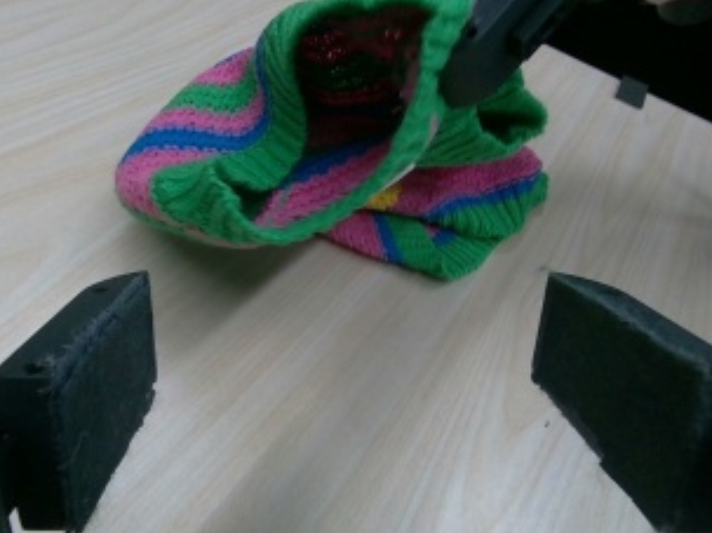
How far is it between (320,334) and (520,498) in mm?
83

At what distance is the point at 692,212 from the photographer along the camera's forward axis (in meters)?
0.315

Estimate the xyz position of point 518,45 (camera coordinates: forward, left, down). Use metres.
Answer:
(0.136, -0.041, -0.057)

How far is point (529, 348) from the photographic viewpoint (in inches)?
8.23

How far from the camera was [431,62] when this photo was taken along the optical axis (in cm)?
12.6

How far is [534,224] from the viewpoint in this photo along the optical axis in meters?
0.264

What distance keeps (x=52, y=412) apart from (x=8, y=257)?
0.457ft

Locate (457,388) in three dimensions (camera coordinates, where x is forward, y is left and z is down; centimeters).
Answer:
(18.6, -3.5, 4.4)

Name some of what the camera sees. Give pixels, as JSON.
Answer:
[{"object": "cuff", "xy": [320, 118]}]

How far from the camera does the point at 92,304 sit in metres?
0.073

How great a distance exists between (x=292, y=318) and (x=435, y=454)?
0.067m

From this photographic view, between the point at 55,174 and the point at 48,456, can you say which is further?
the point at 55,174

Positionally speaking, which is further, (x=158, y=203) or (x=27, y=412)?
(x=158, y=203)

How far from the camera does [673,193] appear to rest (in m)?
0.324

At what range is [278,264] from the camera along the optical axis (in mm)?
200

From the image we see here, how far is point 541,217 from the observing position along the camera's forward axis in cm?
27.0

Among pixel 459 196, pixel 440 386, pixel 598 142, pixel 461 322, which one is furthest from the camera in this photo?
pixel 598 142

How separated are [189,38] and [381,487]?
0.267m
